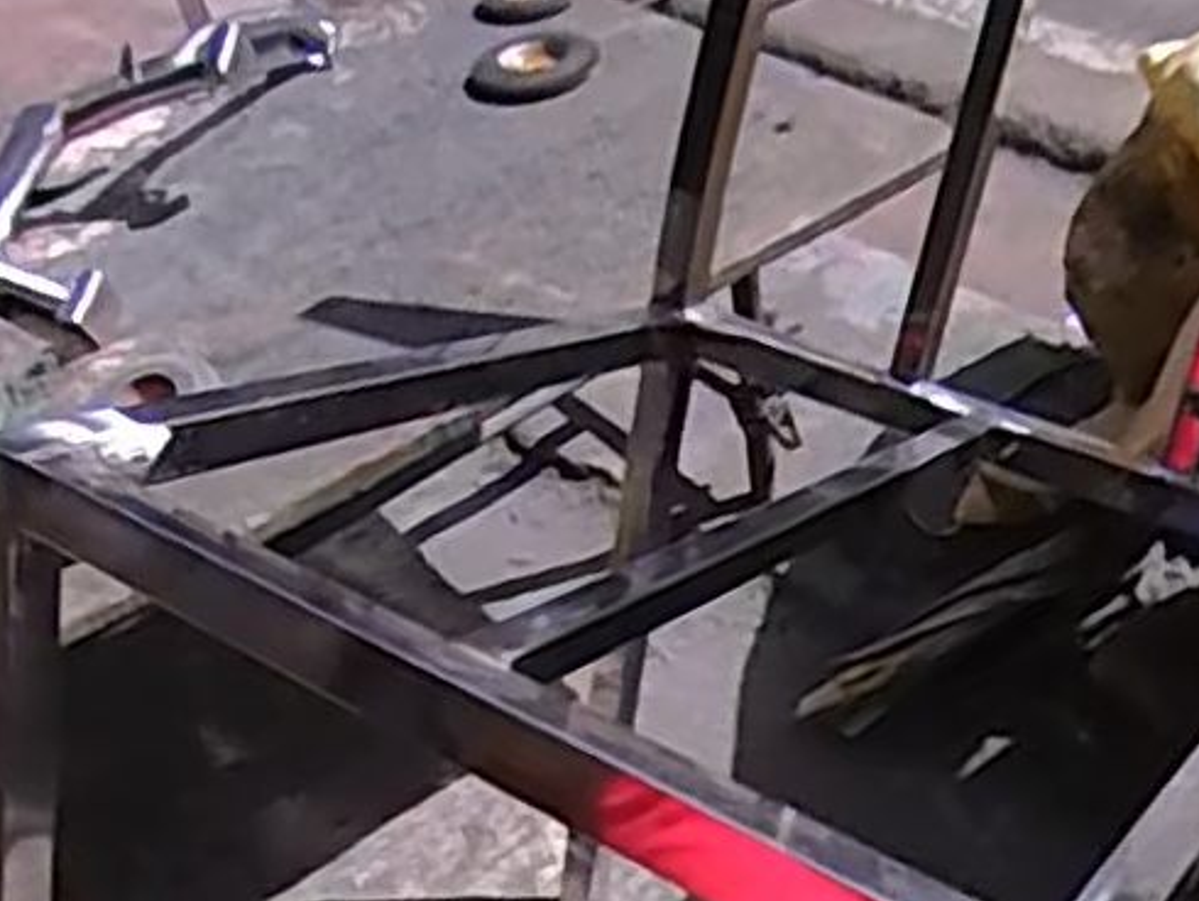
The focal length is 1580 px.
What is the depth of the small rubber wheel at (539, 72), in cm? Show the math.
Endpoints: (464, 84), (599, 53)
Actual span ≈ 10.9 cm
Apparent span = √((599 − 464)² + (84 − 53)²) = 139 px
Depth = focal length × actual span / apparent span = 1580 × 10.9 / 139 = 123.9 cm
